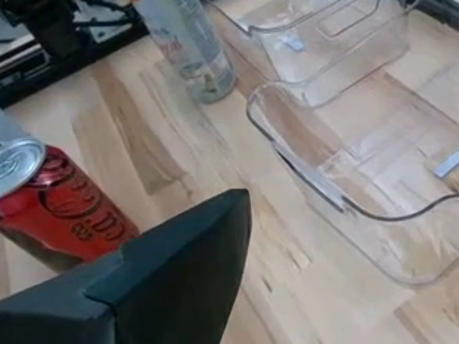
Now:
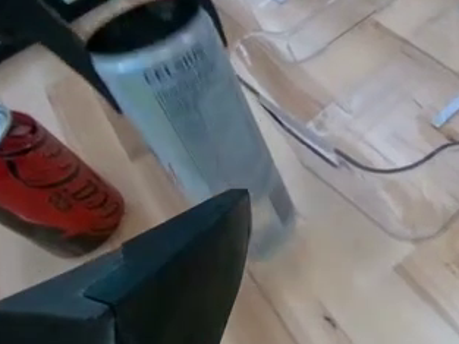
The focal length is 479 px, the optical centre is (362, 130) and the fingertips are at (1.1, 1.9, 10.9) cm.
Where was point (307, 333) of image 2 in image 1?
out of view
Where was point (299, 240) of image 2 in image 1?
[305, 281]
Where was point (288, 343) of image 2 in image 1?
out of view
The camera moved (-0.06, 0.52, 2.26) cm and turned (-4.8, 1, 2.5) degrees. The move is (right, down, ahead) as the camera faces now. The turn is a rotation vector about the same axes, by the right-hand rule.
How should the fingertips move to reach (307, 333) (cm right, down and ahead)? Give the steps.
Same point in image 1: out of view, so can't triangulate
Depth by eye ≈ 30.1 cm
Right of the camera = (x − centre x) × depth / focal length = (307 − 362) × 30.1 / 479 = -3.5 cm
Down from the camera = (y − centre y) × depth / focal length = (333 − 130) × 30.1 / 479 = 12.8 cm
Offset = (right, down, depth) − fingertips = (-3.5, 12.8, 30.1) − (1.1, 1.9, 10.9) = (-4.6, 10.9, 19.2) cm
Would the fingertips close on that exact spot? no
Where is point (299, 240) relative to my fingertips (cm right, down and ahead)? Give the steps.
Same point in image 1: (305, 281)
Lens distortion: small
Without the rotation = (305, 281) rotated by (4.8, -1, -2.5) degrees = (304, 241)
Parallax in x = 304 − 299 = 5 px, too small to triangulate
Depth by eye ≈ 34.2 cm
Right of the camera = (x − centre x) × depth / focal length = (299 − 362) × 34.2 / 479 = -4.5 cm
Down from the camera = (y − centre y) × depth / focal length = (240 − 130) × 34.2 / 479 = 7.9 cm
Offset = (right, down, depth) − fingertips = (-4.5, 7.9, 34.2) − (1.1, 1.9, 10.9) = (-5.6, 6.0, 23.3) cm
Would the fingertips close on that exact spot? no
